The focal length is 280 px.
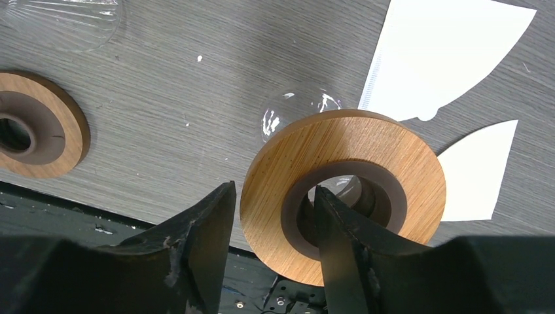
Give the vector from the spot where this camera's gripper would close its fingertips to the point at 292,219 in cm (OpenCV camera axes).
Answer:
(1.0, 1.3, -1.1)

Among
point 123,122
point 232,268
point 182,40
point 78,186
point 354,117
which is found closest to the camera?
point 354,117

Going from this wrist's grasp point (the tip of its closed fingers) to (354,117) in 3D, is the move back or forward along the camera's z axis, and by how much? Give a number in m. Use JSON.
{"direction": "back", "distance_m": 0.032}

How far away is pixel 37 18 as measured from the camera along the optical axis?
0.23m

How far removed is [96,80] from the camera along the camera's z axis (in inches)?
9.73

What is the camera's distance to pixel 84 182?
0.954 ft

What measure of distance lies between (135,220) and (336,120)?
0.28 metres

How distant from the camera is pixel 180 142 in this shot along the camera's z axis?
0.903ft

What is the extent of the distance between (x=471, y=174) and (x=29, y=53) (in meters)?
0.43

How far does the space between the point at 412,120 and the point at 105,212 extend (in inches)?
13.29

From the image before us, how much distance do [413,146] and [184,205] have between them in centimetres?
25.1

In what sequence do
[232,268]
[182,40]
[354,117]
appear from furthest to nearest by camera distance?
1. [232,268]
2. [182,40]
3. [354,117]

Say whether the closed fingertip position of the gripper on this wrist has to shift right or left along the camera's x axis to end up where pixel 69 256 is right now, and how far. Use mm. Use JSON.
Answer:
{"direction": "left", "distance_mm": 25}

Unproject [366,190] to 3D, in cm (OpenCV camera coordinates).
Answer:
(4.7, 1.7, 15.2)

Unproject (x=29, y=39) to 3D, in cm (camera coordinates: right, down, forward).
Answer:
(-20.7, -9.8, 23.2)

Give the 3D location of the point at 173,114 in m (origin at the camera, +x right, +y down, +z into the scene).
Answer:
(-0.098, -0.040, 0.263)

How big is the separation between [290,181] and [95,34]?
0.22m

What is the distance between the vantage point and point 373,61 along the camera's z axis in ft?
0.81

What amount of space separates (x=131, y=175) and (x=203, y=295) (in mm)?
238

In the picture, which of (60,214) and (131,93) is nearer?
(131,93)

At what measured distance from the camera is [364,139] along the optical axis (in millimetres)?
122

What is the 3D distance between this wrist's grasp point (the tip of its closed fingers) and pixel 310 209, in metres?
0.03

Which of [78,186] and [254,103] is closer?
[254,103]

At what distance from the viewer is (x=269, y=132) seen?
0.27 m

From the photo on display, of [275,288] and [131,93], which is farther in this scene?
[275,288]

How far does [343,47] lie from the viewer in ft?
0.79

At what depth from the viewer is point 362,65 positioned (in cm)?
24.9
